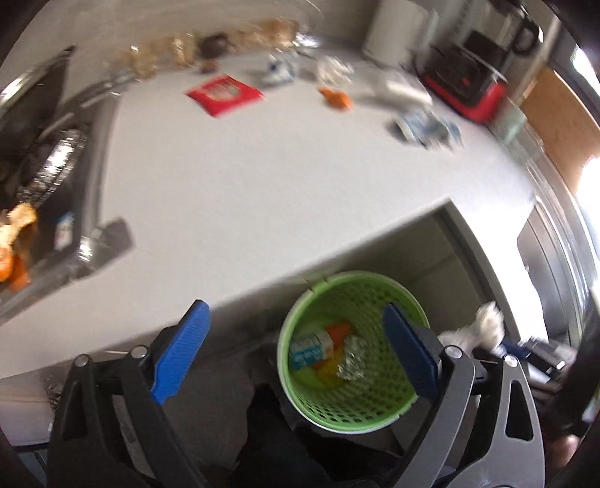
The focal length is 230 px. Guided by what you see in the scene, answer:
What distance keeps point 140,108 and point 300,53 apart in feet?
1.341

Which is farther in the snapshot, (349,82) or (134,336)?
(349,82)

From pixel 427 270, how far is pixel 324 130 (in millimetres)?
292

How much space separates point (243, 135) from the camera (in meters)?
0.262

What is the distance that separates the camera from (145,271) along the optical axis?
174 mm

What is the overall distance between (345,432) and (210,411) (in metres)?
0.822

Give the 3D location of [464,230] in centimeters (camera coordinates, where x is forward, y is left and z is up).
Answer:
(25.9, -23.4, 1.9)

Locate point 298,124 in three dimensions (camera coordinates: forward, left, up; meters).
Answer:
(0.285, -0.003, 0.163)

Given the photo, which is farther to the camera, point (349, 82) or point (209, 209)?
point (349, 82)

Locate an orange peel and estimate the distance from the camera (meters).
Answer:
(335, 98), 0.319 meters

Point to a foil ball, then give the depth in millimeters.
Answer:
(352, 360), 512 millimeters

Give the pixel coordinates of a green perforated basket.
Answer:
[352,413]

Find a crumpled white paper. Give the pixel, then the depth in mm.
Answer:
(483, 326), 145 mm

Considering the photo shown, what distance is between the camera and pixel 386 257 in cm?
45.9

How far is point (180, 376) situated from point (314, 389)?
528 millimetres

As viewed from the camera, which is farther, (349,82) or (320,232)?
(349,82)

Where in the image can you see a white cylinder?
[394,29]

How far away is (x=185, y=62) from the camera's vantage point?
1.140 ft

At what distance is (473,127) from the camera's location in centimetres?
42.7

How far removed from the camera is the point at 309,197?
23.0 cm

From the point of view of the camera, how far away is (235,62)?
0.382 metres

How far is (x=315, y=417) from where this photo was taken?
26.2 cm

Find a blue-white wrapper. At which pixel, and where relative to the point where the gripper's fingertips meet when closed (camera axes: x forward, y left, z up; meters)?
(311, 349), offset (0.370, -0.036, -0.210)
